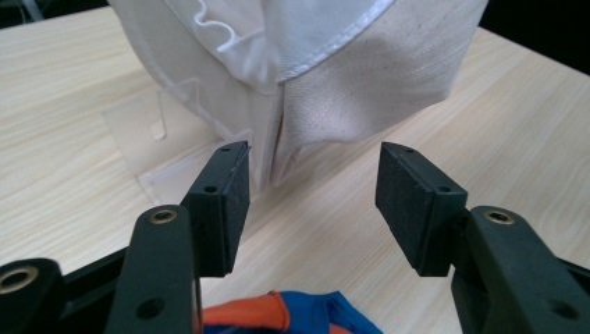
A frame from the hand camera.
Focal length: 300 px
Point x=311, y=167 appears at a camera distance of 25.6 cm.
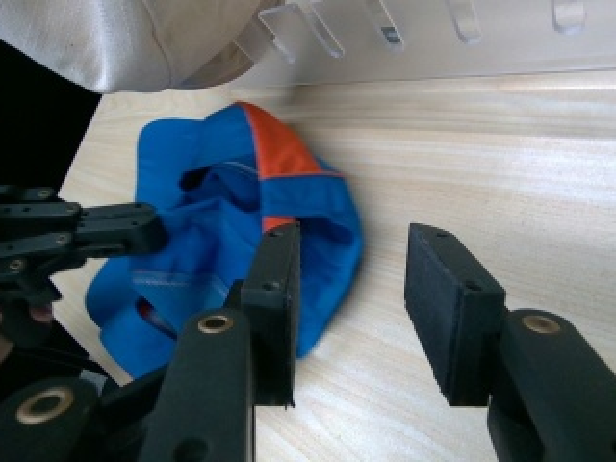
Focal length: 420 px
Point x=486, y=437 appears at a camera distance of 15.5 cm.
